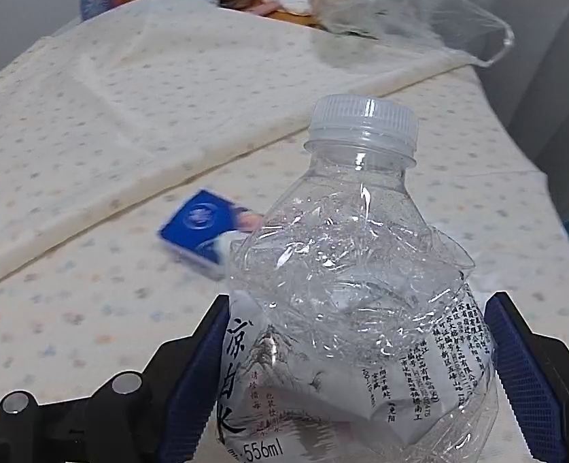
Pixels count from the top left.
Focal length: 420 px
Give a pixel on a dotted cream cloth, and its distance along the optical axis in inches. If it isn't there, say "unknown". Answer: (55, 179), 12.8 inches
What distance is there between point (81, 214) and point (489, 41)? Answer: 20.6 inches
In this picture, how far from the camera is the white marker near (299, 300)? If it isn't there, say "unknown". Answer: unknown
